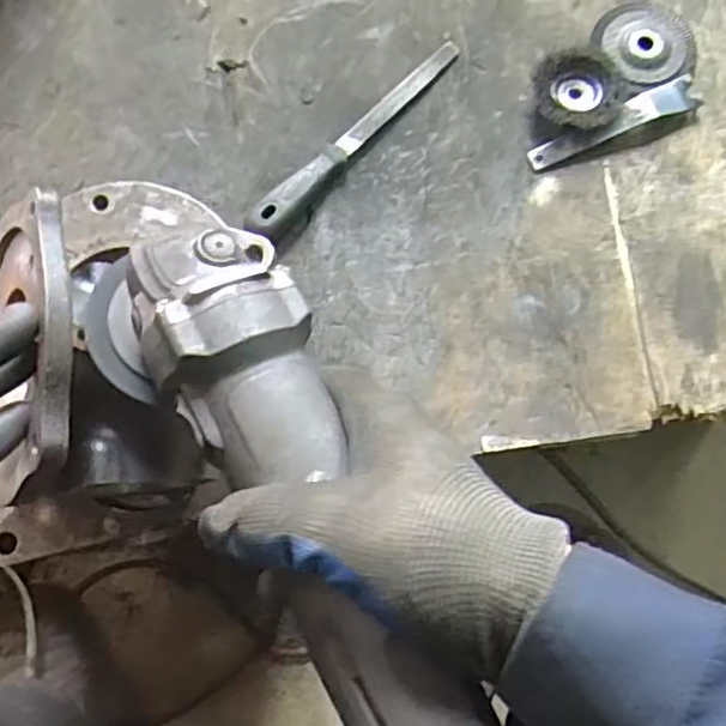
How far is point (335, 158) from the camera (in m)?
0.636
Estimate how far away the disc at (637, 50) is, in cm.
68.5
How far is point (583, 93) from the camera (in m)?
0.657
